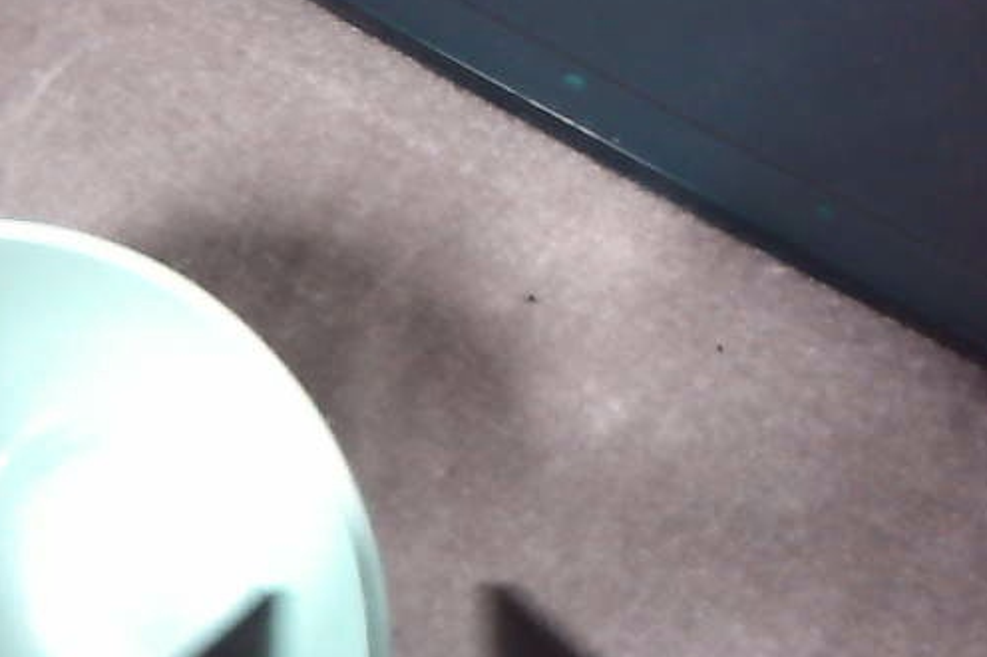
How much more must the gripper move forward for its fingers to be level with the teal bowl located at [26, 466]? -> Around 4.9 cm.
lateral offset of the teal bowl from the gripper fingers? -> 6.7 cm to the left.
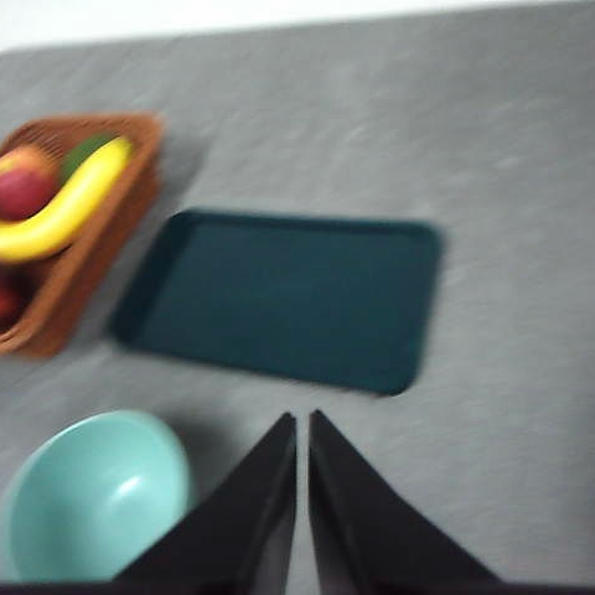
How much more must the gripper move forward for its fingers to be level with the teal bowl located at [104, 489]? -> Around 21.0 cm.
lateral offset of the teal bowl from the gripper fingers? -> 13.6 cm to the left.
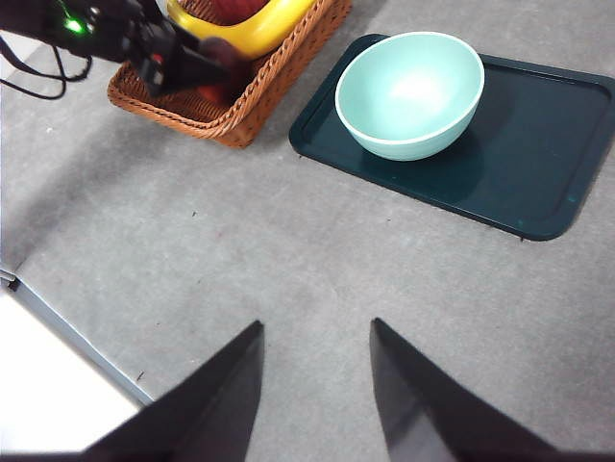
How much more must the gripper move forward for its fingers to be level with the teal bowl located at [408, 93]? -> Around 32.2 cm.
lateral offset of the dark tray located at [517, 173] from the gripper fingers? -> 16.3 cm to the right.
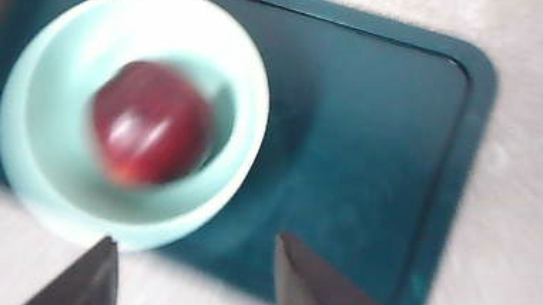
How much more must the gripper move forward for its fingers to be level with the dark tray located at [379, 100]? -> Around 20.5 cm.
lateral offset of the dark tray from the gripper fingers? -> 9.5 cm to the right.
